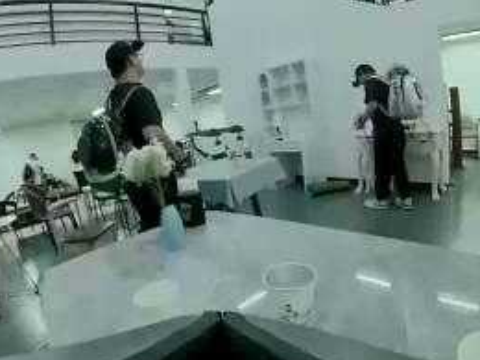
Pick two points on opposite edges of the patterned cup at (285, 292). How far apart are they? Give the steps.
Actual span ≈ 6.5 cm
Edge pixels: (266, 292), (314, 292)
Span in pixels = 314 - 266 = 48 px
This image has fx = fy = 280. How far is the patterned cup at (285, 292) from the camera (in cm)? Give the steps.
Distance from the camera = focal length · actual span / span in pixels = 280 · 6.5 / 48 = 37.9 cm
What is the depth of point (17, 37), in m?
3.415
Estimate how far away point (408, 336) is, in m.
0.312
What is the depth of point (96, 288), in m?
0.585
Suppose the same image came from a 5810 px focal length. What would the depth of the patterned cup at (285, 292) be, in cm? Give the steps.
Distance from the camera = focal length · actual span / span in pixels = 5810 · 6.5 / 48 = 786.8 cm
